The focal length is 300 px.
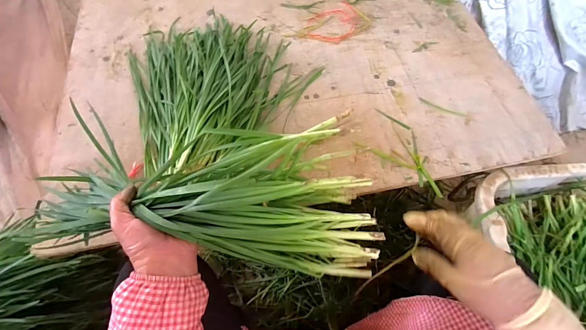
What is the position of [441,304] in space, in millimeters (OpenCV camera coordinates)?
(199, 186, 401)

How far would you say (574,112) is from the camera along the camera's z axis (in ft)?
3.104

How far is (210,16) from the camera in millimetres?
719

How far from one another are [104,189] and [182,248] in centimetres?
12.3

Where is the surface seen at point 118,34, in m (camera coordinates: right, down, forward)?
(-0.401, -0.301, 0.689)

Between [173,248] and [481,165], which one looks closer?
[173,248]

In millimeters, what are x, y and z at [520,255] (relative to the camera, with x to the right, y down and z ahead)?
(411, 163, 543)

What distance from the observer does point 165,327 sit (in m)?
0.278

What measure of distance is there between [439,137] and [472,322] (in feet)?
1.015

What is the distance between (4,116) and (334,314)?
1.207 m

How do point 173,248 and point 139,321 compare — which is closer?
point 139,321

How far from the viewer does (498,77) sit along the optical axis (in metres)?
0.599

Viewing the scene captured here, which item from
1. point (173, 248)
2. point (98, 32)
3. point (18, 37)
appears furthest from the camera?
point (18, 37)

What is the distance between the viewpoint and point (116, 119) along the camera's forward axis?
23.03 inches

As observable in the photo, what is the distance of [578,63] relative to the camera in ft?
2.765

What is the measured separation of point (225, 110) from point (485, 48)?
0.563 m

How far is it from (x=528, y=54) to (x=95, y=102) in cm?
110.9

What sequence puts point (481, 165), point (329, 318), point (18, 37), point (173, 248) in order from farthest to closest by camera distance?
1. point (18, 37)
2. point (329, 318)
3. point (481, 165)
4. point (173, 248)

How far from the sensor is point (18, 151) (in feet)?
3.203

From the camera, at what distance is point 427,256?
1.103ft

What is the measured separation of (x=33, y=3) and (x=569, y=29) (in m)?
1.855

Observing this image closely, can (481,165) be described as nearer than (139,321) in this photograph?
No

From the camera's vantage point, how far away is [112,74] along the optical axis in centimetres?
63.2
